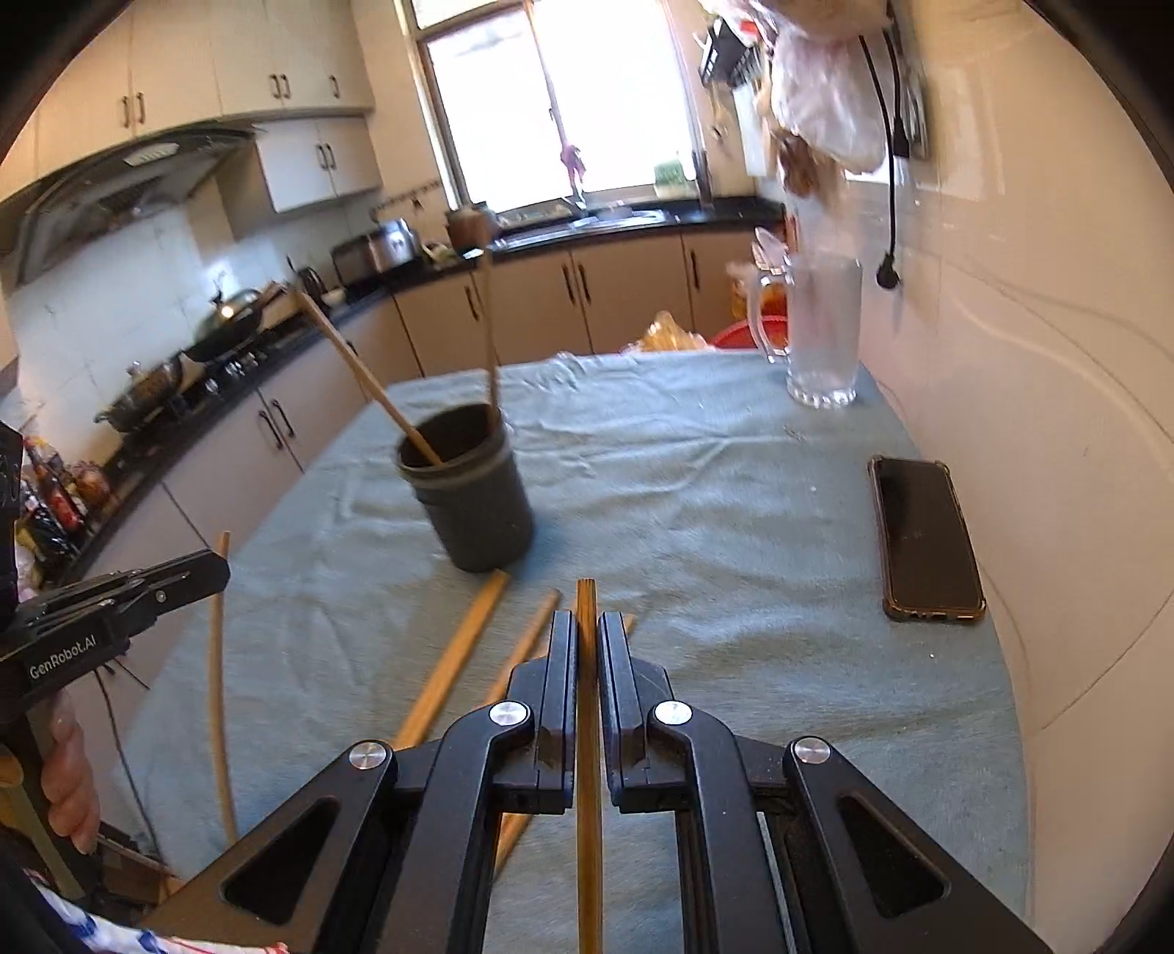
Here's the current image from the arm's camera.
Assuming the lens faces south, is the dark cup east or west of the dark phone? east
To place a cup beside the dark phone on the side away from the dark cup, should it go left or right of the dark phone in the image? right
